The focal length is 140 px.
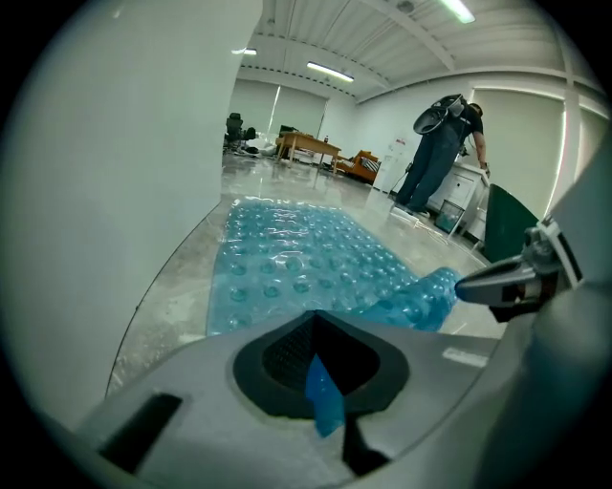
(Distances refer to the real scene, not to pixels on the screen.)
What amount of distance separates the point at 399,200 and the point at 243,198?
6.212ft

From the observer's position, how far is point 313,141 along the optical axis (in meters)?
1.730

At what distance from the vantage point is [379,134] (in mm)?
3061

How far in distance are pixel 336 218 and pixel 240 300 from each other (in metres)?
0.393

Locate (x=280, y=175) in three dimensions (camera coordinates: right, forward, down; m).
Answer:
(-0.220, 1.010, -0.512)

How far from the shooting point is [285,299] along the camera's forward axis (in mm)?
173

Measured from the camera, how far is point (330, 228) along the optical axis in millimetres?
388

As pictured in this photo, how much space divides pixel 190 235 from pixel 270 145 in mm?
4938

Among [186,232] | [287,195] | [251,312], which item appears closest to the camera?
[251,312]

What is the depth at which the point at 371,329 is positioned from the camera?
71 millimetres

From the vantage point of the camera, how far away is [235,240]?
0.244 meters

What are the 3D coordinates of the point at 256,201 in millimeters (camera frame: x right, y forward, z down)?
(-171, 437, -137)

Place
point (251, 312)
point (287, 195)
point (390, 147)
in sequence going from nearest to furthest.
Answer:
point (251, 312), point (287, 195), point (390, 147)

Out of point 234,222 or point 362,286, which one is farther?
point 234,222

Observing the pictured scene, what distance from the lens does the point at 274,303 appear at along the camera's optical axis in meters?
0.164

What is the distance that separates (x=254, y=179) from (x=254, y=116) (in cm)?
501.9

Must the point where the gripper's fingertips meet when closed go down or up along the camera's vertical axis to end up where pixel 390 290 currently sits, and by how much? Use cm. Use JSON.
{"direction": "down", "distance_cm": 3.1}

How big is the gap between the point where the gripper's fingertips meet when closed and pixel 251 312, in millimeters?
84

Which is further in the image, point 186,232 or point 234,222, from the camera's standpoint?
point 234,222

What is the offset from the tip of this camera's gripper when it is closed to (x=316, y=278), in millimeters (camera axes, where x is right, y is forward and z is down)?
(1, 108, 0)

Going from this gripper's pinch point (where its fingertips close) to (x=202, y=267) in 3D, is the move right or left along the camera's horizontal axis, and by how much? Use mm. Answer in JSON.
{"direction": "left", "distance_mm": 158}

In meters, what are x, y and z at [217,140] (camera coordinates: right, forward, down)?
(-0.216, 0.262, -0.241)

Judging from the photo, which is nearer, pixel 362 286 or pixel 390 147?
pixel 362 286

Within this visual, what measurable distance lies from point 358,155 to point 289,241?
3504mm

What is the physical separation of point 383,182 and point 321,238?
3.007 metres

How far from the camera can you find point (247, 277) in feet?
0.607

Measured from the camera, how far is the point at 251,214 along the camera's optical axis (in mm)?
346
